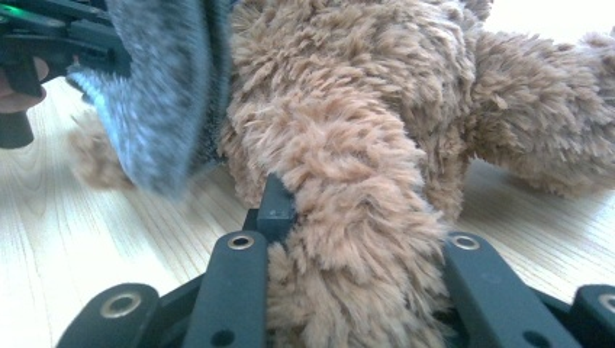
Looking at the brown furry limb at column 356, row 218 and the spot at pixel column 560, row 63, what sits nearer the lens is the brown furry limb at column 356, row 218.
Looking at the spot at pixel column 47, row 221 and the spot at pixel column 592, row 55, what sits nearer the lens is the spot at pixel column 592, row 55.
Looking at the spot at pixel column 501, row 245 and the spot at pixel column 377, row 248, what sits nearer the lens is the spot at pixel column 377, row 248.
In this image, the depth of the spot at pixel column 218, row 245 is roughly 0.071 m.
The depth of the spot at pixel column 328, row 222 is 0.073 m.
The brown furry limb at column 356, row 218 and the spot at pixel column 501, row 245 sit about 0.121 m from each other.
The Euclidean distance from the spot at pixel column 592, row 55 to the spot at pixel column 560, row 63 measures 0.009 m.
